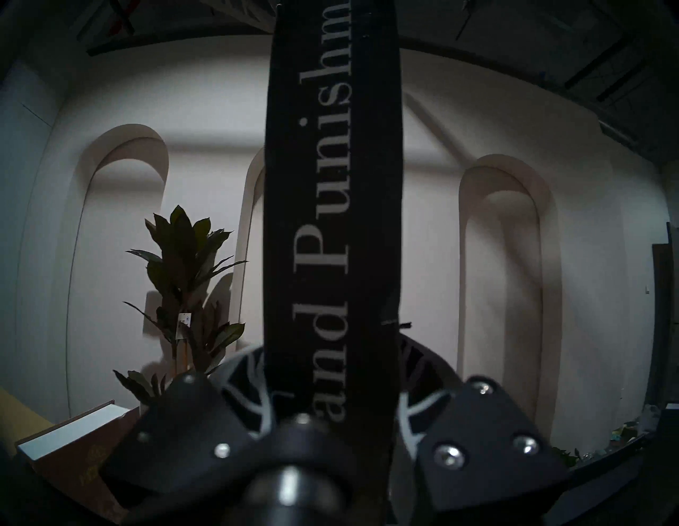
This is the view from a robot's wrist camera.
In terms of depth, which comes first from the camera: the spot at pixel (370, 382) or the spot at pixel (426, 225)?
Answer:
the spot at pixel (370, 382)
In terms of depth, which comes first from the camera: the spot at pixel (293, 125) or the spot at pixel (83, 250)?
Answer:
the spot at pixel (293, 125)
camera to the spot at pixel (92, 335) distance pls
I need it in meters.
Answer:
~1.44 metres
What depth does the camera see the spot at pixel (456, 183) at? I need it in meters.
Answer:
~1.55 metres
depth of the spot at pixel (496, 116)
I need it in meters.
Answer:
~1.65 metres
